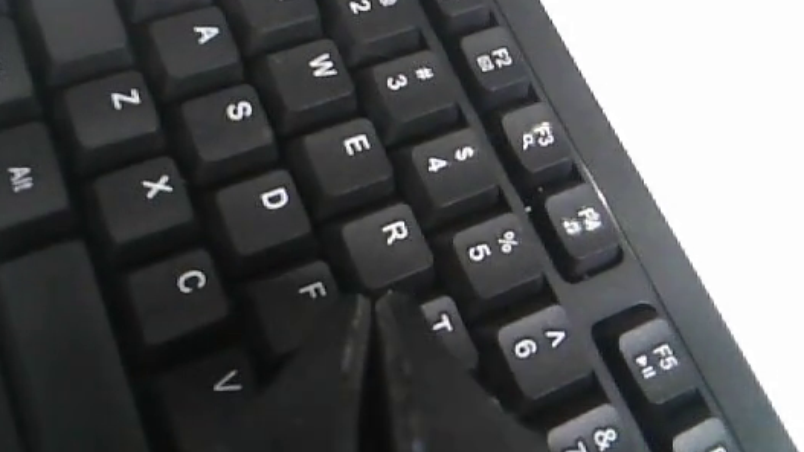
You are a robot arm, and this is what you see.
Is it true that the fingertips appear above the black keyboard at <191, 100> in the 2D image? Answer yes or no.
no
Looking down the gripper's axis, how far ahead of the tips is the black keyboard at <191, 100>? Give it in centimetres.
4.0 centimetres
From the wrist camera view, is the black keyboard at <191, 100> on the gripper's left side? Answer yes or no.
yes
